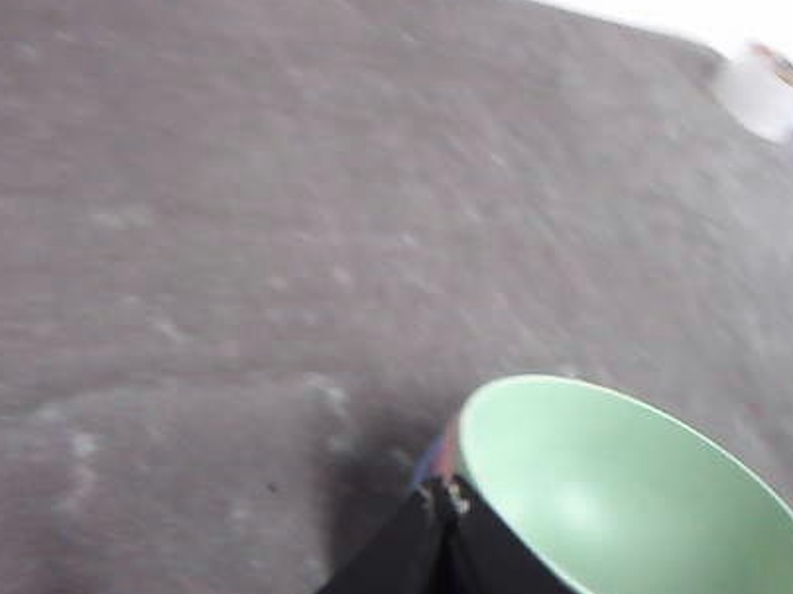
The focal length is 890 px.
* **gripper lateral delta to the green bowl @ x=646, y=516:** 4 inches right
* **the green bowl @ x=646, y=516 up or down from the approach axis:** down
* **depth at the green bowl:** 16 inches
